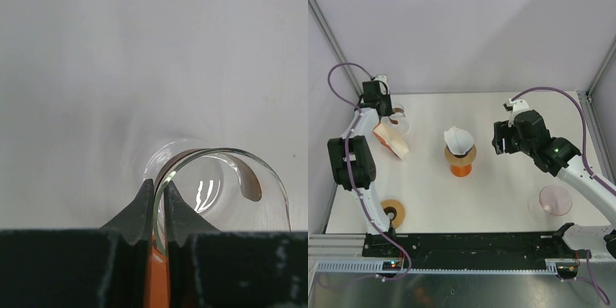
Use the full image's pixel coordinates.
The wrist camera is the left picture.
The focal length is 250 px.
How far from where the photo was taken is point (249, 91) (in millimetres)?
255

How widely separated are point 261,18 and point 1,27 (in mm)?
276

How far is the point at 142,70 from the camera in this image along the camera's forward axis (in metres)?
0.26

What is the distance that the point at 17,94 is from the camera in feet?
0.88

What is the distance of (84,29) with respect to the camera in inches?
10.49

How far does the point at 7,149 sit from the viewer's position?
269mm

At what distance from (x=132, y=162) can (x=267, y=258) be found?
232 mm

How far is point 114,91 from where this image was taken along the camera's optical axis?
0.26m

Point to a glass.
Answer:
(225, 152)

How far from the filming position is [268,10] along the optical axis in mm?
255

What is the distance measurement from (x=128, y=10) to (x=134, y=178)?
0.18m

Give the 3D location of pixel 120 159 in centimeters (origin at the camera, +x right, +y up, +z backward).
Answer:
(-3.4, -0.6, -26.1)

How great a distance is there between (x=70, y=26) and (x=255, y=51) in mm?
196

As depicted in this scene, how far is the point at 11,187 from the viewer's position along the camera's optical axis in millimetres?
268

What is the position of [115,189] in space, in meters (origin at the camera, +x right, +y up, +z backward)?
(-0.039, -0.037, -0.261)
